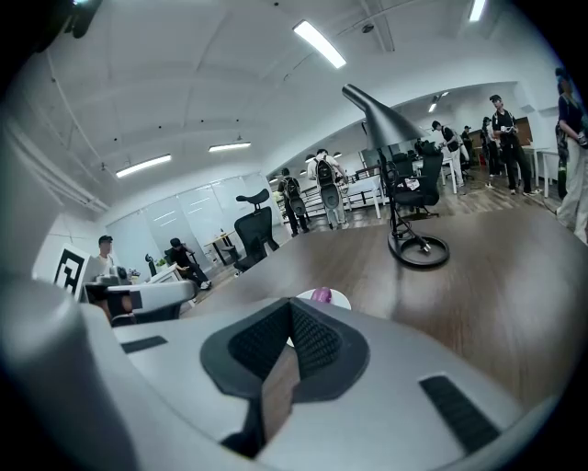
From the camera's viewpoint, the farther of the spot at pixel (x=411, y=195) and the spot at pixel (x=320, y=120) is the spot at pixel (x=320, y=120).
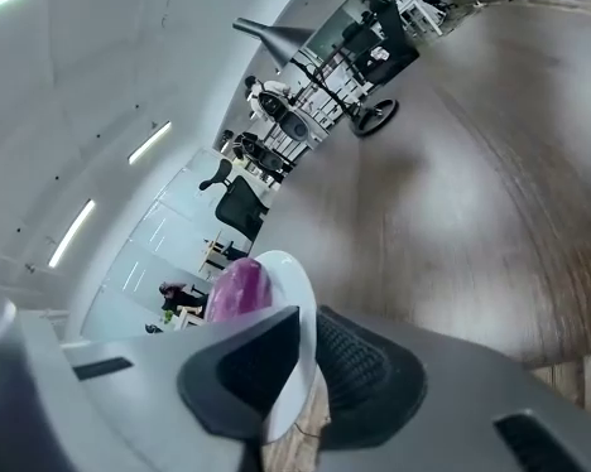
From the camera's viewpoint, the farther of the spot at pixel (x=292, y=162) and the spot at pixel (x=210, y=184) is the spot at pixel (x=292, y=162).
